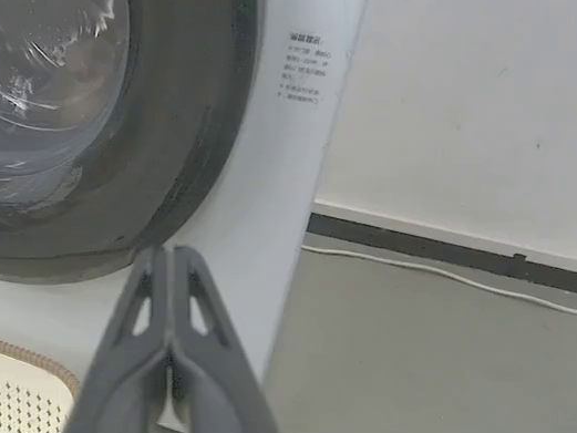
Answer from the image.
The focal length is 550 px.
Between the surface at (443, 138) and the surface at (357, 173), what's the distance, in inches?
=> 6 inches
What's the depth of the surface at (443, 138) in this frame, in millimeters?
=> 980 millimeters
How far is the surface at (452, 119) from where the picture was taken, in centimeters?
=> 96 centimeters
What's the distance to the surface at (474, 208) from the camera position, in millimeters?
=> 1034 millimeters
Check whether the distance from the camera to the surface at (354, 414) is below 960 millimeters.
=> Yes
